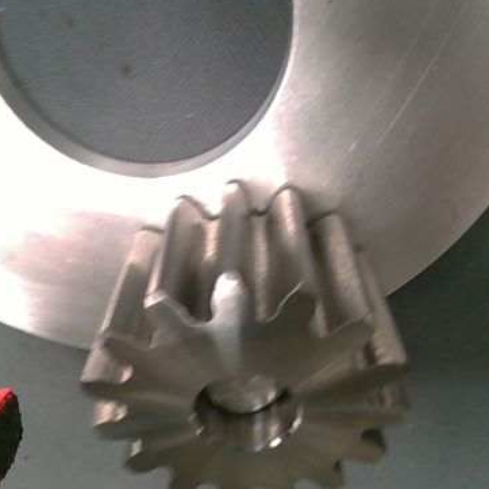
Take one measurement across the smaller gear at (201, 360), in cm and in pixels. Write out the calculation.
True size: about 4.7 cm
Opposite edges: (94, 395), (385, 303)
Size in the image = sqrt((385 - 94)^2 + (395 - 303)^2) = 305 px
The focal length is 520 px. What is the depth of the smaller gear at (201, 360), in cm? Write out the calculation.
Depth = focal length * true size / size in the image = 520 * 4.7 / 305 = 8.0 cm
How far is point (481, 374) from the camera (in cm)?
12.6
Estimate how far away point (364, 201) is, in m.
0.094
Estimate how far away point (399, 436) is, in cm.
13.9
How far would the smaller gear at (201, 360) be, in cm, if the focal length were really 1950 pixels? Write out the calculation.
Depth = focal length * true size / size in the image = 1950 * 4.7 / 305 = 30.0 cm
